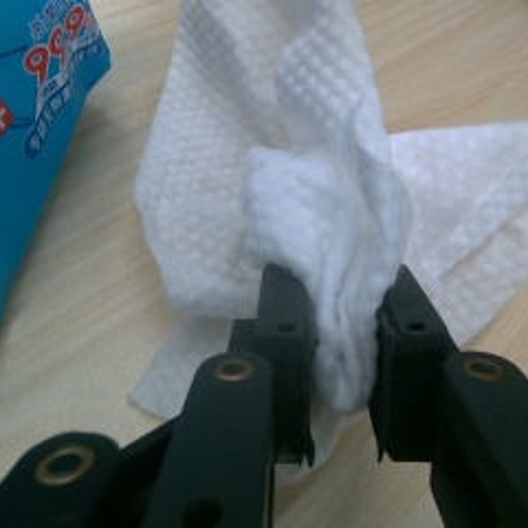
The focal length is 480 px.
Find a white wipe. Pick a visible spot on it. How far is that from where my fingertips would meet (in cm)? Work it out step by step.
Where the fingertips would meet: pixel (327, 295), depth ≈ 11.4 cm
White wipe: pixel (273, 183), depth ≈ 10.3 cm
Forward = object depth - fingertip depth = 10.3 - 11.4 = -1.1 cm
Right of the fingertips ≈ -1.2 cm
Down from the fingertips ≈ -2.5 cm
Total distance = sqrt(forward^2 + right^2 + down^2) = sqrt((-1.1)^2 + (-1.2)^2 + (-2.5)^2) = 3.0 cm
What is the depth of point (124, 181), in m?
0.129
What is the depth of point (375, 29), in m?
0.187
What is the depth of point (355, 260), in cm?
9.4
